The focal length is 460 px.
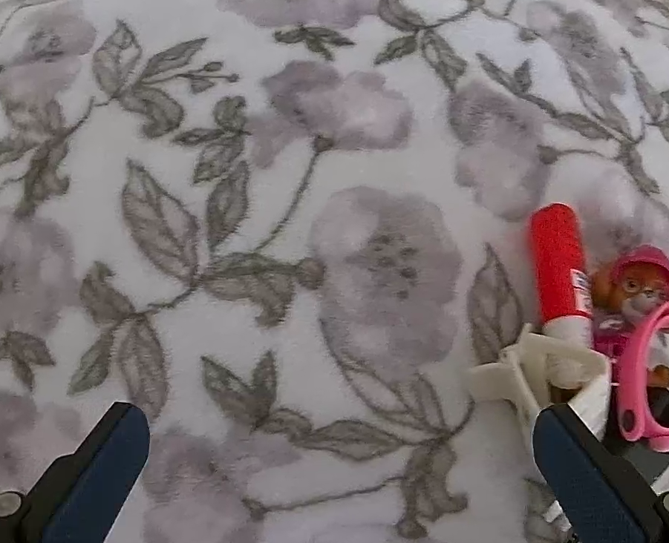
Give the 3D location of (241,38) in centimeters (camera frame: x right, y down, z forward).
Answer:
(-4.4, -11.1, 19.4)

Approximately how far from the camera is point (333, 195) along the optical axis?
0.592 feet

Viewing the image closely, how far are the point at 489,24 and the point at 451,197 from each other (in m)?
0.103

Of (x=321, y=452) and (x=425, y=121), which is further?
(x=425, y=121)

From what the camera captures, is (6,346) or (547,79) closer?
(6,346)

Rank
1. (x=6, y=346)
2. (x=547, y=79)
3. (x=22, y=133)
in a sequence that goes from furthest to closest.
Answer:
(x=547, y=79), (x=22, y=133), (x=6, y=346)

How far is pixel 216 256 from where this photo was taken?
170 mm

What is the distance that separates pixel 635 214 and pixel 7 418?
294mm

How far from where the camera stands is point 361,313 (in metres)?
0.171

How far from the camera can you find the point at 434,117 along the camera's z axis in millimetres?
192

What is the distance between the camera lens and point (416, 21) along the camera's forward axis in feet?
0.661

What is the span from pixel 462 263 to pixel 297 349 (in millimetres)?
74

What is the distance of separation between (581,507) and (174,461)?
13.6 centimetres

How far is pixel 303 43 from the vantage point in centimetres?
19.6

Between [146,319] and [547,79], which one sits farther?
[547,79]

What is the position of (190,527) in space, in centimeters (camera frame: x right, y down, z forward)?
(-5.4, 9.6, 14.6)

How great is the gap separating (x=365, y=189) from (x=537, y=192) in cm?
7.9

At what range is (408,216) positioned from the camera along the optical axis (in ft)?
0.595

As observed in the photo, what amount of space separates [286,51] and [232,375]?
0.145 m

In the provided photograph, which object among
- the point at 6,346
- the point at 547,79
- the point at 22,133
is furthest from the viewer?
the point at 547,79

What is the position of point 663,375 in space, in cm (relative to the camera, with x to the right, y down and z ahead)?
(13.5, 4.2, 14.8)

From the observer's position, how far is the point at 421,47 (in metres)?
0.199

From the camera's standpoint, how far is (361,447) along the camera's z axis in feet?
0.524
